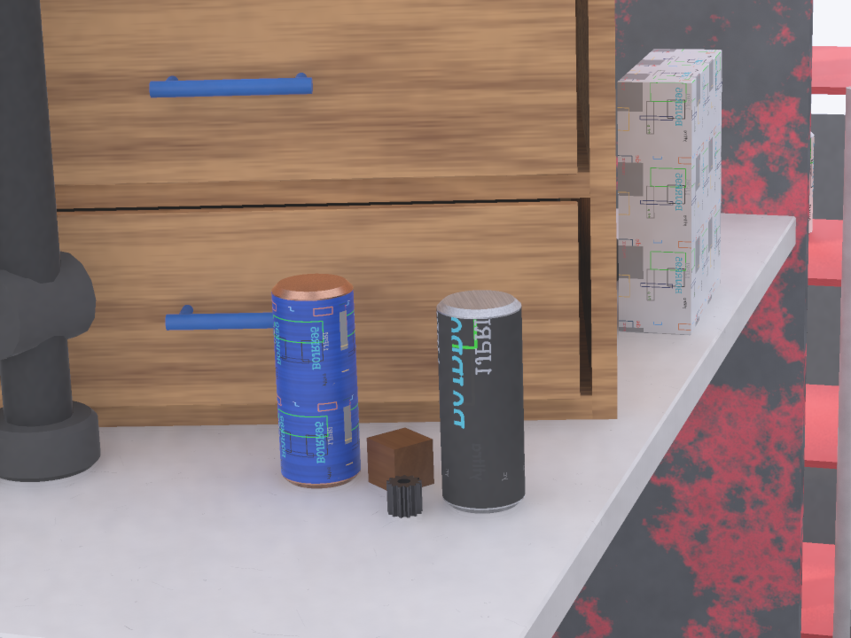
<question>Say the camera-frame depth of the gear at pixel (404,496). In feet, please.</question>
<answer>4.4</answer>
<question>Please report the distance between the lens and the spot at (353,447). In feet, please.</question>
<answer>4.6</answer>
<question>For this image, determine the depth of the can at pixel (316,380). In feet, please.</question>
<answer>4.5</answer>
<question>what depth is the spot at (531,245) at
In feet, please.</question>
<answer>4.8</answer>
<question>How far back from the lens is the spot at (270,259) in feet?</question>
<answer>4.8</answer>
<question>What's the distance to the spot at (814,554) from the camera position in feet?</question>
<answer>9.6</answer>
